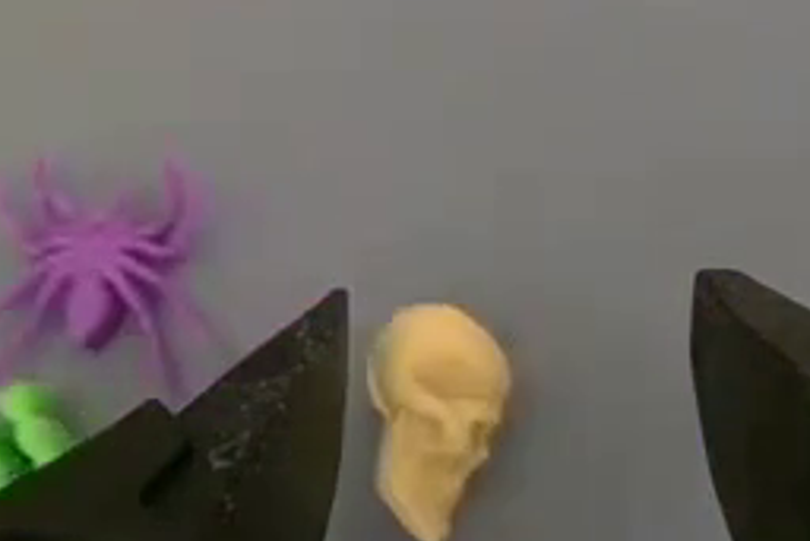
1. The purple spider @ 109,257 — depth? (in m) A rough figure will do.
Approximately 0.12 m
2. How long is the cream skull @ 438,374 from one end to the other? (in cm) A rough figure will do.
Approximately 2 cm
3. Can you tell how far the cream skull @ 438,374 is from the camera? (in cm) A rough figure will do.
Approximately 11 cm
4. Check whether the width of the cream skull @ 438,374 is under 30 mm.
Yes
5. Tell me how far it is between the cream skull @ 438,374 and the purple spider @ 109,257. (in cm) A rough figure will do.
Approximately 4 cm
